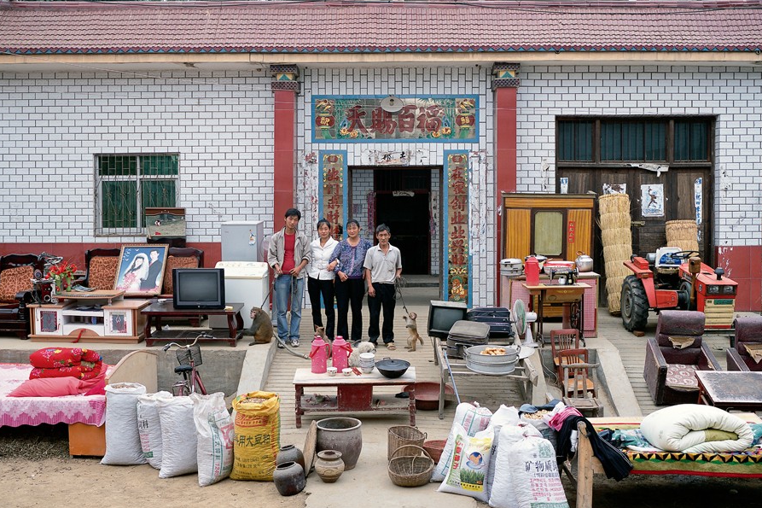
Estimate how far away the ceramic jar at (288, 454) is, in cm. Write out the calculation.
Opposite edges: (275, 459), (304, 459)
Real span ~ 26.8 cm
Span in pixels = 304 - 275 = 29 px
Focal length ~ 810 px
Distance = focal length * real span / span in pixels = 810 * 26.8 / 29 = 748.6 cm
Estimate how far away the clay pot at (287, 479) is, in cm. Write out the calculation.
Opposite edges: (289, 461), (289, 496)
Real span ~ 31.3 cm
Span in pixels = 496 - 461 = 35 px
Distance = focal length * real span / span in pixels = 810 * 31.3 / 35 = 724.4 cm
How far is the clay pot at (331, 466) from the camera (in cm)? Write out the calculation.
Opposite edges: (330, 449), (330, 483)
Real span ~ 31.0 cm
Span in pixels = 483 - 449 = 34 px
Distance = focal length * real span / span in pixels = 810 * 31.0 / 34 = 738.5 cm
